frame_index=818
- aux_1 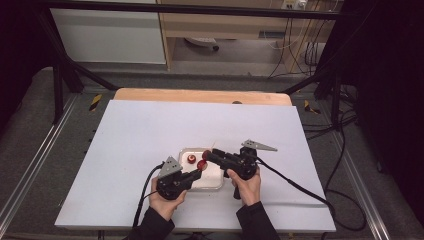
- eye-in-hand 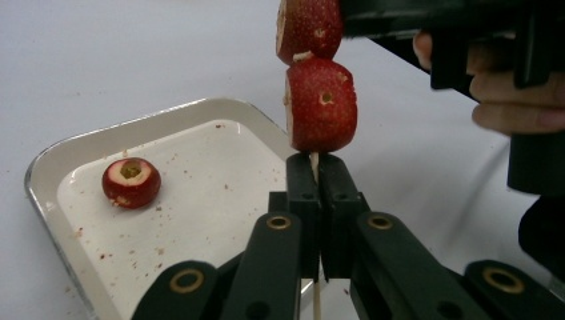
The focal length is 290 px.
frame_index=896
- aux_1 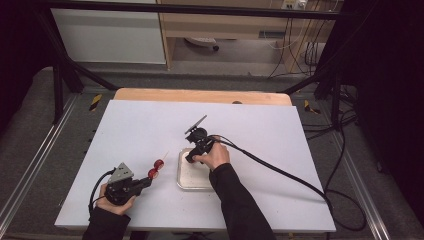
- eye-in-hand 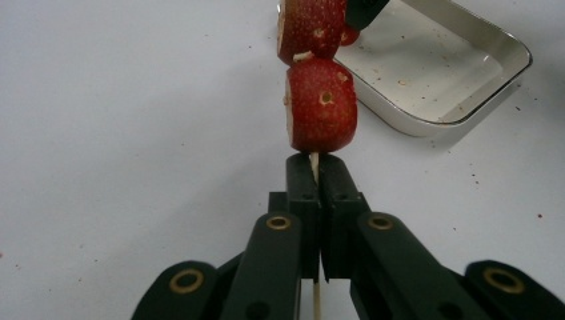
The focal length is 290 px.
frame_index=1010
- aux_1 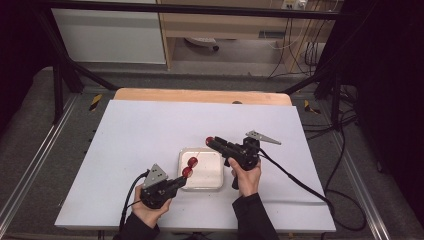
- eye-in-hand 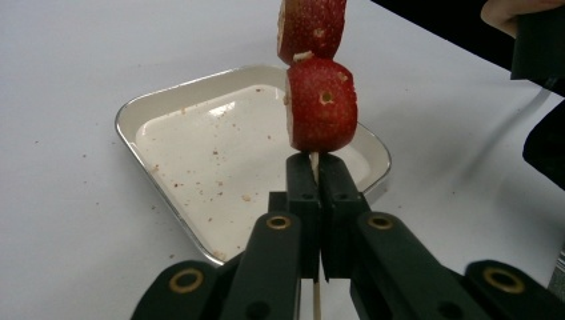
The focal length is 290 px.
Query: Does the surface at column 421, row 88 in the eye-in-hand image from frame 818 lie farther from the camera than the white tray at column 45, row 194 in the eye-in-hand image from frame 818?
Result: yes
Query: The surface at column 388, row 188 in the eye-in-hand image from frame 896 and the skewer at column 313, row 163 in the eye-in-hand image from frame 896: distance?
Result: roughly 7.5 cm
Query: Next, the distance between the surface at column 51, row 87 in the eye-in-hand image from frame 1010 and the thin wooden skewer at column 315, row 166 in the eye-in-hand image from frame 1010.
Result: roughly 23.8 cm
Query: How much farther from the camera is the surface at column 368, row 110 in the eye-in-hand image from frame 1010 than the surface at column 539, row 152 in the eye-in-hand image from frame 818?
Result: 14.2 cm
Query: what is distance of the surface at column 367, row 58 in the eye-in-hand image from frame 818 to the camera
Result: roughly 42.4 cm
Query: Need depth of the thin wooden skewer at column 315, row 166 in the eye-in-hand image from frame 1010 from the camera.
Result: roughly 8.5 cm
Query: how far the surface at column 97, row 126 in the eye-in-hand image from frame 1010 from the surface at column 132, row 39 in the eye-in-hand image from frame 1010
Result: roughly 12.9 cm
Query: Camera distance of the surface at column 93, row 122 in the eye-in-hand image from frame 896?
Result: roughly 14.9 cm
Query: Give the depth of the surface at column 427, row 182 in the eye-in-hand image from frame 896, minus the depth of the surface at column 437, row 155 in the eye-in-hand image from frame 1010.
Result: -9.4 cm
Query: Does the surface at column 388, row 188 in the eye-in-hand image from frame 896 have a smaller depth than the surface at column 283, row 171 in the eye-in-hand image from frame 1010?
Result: yes
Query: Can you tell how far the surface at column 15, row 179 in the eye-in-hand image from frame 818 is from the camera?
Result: roughly 16.2 cm
